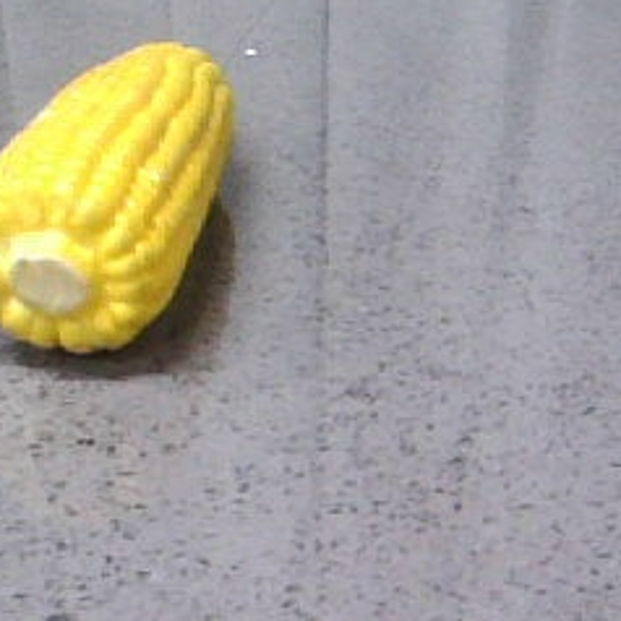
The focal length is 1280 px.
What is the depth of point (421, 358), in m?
0.315
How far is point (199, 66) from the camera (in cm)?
38.6
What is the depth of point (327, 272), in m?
0.357
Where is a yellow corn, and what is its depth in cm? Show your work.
Position in the image: (84, 212)
Edges: (2, 151), (198, 230)
Size in pixels = sqrt((198 - 2)^2 + (230 - 151)^2) = 211 px
Real size ≈ 4.8 cm
Depth = focal length * real size / size in pixels = 1280 * 4.8 / 211 = 29.1 cm
